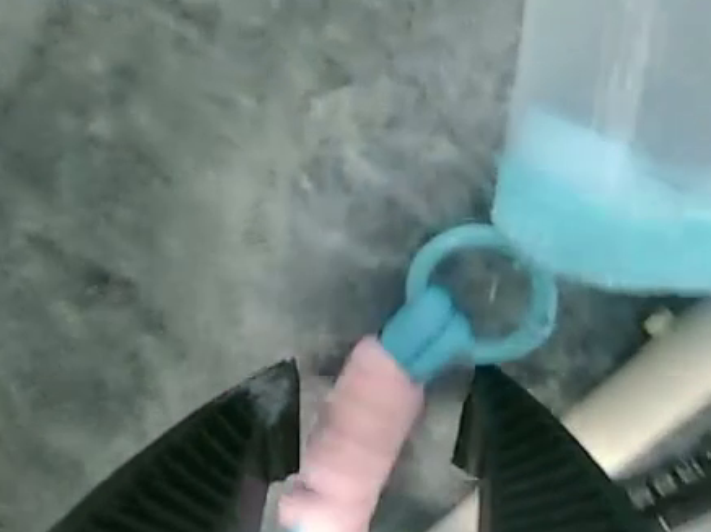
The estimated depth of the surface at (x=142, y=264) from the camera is 12.1 cm.
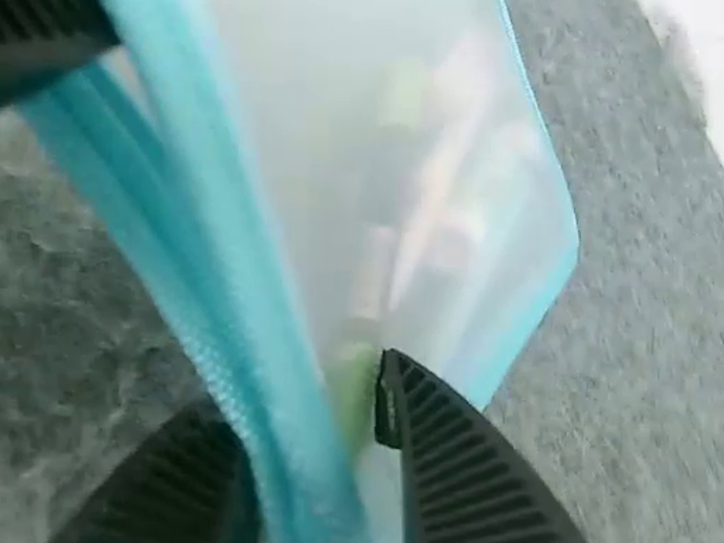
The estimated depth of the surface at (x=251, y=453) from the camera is 10.5 cm.
